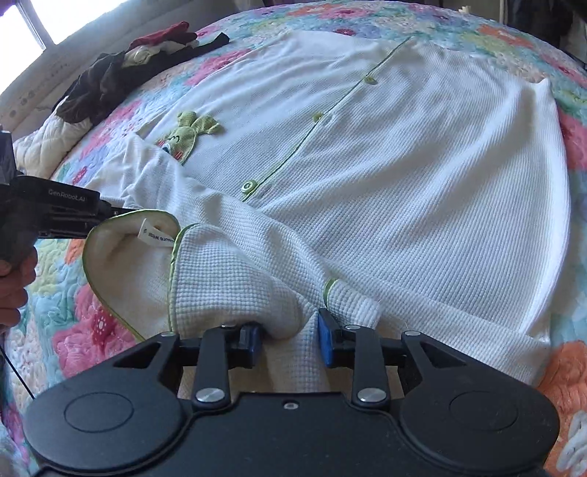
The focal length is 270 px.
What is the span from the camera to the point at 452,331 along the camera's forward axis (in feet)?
0.452

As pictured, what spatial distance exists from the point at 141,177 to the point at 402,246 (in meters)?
0.276

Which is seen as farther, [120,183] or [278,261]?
[120,183]

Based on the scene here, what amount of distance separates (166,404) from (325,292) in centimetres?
9.7

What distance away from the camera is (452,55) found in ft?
0.932

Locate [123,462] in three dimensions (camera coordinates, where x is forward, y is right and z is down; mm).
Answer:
(32, -31, 38)

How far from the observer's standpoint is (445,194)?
18.8 cm

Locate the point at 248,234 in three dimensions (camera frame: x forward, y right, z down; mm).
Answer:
(174, -27, -13)

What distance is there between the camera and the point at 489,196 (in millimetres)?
179

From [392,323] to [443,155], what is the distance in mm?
165

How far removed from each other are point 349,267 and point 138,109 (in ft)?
1.806

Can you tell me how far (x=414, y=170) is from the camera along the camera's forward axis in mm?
211

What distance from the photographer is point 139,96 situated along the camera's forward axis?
0.498 metres

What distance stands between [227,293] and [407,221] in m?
0.143

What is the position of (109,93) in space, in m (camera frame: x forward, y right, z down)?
(0.478, -0.449, -0.401)

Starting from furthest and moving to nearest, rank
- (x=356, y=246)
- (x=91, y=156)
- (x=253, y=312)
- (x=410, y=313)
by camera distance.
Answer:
(x=91, y=156)
(x=356, y=246)
(x=410, y=313)
(x=253, y=312)

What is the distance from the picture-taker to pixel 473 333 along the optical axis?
13.0 cm

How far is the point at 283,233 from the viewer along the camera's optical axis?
16.8 centimetres

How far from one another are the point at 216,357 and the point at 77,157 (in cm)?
65.6

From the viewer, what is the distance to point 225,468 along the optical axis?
0.037 metres

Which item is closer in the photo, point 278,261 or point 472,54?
point 278,261

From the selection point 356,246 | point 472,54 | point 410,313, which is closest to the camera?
point 410,313

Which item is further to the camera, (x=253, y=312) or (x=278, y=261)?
(x=278, y=261)
